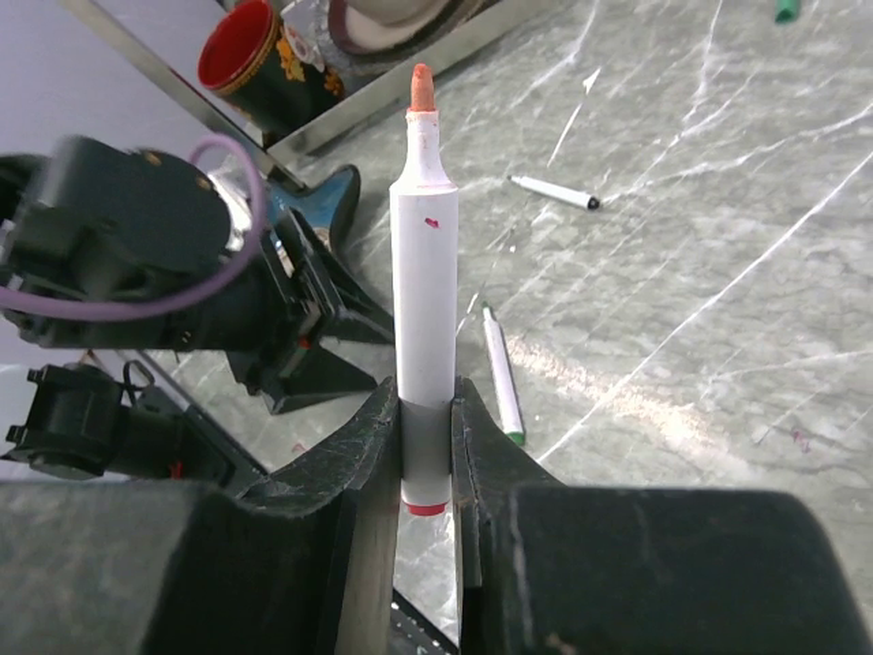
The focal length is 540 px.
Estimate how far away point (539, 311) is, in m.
0.385
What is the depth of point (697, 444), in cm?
29.8
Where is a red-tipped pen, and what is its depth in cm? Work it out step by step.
Location: (424, 273)
Opposite edges: (393, 289), (457, 289)
Apparent size = 457 - 393 = 64 px
Physical size ≈ 1.3 cm
Distance from the camera = focal length * physical size / apparent size = 540 * 1.3 / 64 = 11.0 cm
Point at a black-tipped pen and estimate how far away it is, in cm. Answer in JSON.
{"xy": [553, 191], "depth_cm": 41.3}
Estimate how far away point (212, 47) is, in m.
0.551
